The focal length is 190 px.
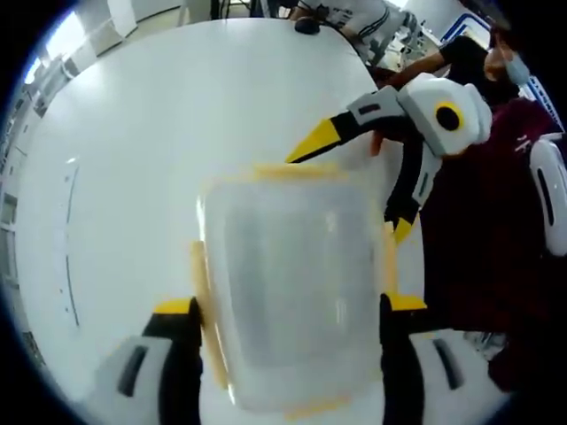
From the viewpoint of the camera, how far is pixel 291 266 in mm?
192

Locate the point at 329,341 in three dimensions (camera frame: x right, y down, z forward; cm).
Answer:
(5.0, 15.5, 18.0)

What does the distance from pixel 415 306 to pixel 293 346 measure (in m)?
0.160

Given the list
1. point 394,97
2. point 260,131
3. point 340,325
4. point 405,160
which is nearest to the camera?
point 394,97

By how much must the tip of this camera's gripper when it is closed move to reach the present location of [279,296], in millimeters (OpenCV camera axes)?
(-6, 39, 59)

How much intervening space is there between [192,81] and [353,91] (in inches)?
10.91

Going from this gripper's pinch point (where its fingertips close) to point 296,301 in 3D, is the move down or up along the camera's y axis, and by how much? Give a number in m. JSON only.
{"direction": "down", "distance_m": 0.047}

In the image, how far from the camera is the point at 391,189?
0.236 m

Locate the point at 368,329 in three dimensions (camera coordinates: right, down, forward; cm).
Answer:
(10.6, 15.4, 19.0)

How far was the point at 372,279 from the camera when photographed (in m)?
0.204

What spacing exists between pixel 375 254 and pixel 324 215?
8.4cm

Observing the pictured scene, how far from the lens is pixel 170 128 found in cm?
19.9

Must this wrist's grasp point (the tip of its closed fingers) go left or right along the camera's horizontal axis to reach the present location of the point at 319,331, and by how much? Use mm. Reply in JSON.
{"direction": "right", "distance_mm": 40}

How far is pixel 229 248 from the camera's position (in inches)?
7.28

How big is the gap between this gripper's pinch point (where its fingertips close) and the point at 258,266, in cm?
6.8

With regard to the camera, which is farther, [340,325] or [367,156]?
[367,156]

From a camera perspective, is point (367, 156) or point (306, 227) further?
point (367, 156)

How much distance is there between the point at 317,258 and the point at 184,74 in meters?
0.359

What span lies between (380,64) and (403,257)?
0.956 m

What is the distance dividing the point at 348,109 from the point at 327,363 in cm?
27.8

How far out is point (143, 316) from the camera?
147 mm

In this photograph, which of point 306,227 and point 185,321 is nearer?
point 185,321

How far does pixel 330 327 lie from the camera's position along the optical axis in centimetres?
18.4

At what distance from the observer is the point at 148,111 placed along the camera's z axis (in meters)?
0.198

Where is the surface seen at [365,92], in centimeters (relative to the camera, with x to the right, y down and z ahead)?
(14.6, -22.2, 27.4)

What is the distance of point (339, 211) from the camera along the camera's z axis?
0.703ft

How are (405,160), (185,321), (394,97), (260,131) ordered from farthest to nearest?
(260,131) > (405,160) > (394,97) > (185,321)
